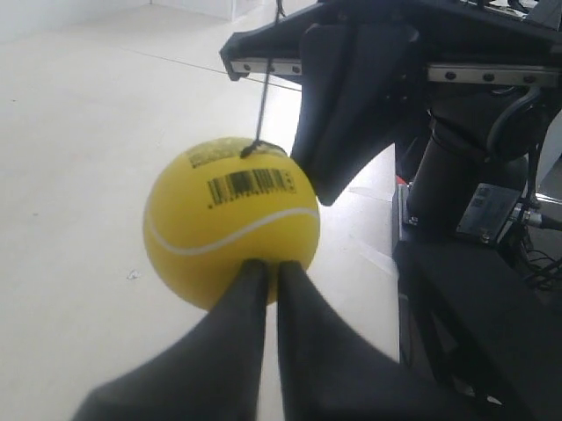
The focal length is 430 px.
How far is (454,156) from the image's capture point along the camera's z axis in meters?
0.411

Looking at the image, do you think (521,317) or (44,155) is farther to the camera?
(44,155)

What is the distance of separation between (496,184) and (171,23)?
2.861 ft

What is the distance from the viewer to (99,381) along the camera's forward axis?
28.9cm

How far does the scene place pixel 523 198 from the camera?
1.446 ft

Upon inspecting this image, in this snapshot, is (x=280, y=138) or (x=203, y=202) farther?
(x=280, y=138)

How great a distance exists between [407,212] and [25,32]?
0.752 m

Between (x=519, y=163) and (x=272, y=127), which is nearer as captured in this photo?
(x=519, y=163)

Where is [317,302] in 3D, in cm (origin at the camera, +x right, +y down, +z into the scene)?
(0.8, 2.0, 9.3)

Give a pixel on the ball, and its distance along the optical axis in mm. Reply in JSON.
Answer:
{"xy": [229, 221], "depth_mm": 121}

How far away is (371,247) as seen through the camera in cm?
44.1

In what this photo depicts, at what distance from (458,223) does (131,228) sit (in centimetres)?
32.2

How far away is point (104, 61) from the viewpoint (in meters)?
0.751

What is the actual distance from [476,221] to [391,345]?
6.69 inches

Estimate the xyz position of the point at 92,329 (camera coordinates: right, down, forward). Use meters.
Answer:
(-0.136, 0.086, 0.319)

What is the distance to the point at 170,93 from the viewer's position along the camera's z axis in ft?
2.232

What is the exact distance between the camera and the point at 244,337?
7.8 centimetres

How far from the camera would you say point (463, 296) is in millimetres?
391
